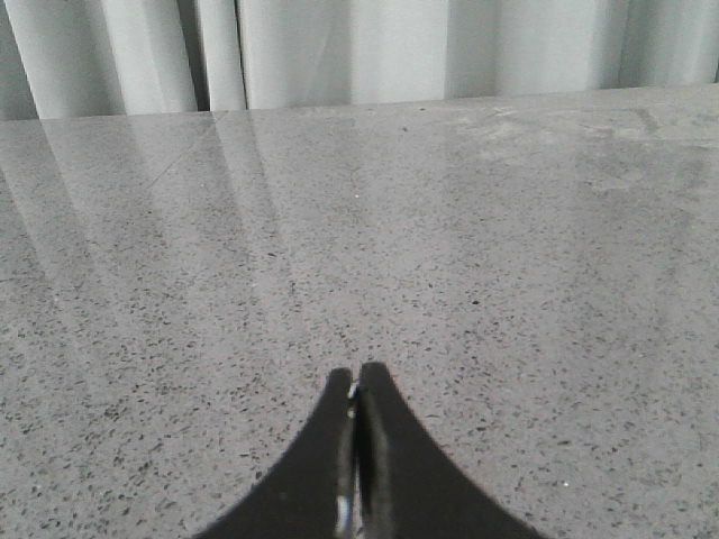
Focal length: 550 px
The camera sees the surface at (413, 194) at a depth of 40.1 cm.
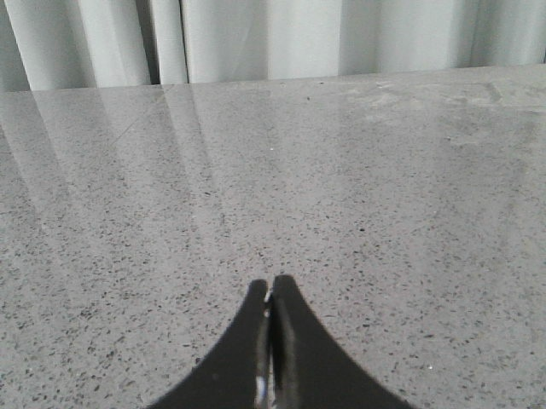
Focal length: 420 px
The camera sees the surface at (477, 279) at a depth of 22.8 cm.
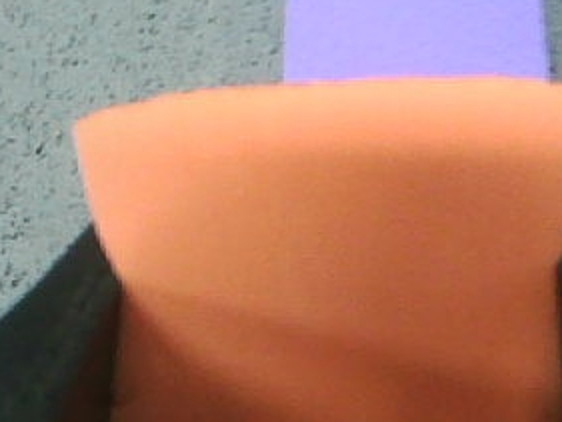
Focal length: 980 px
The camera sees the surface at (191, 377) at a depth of 10.4 cm.
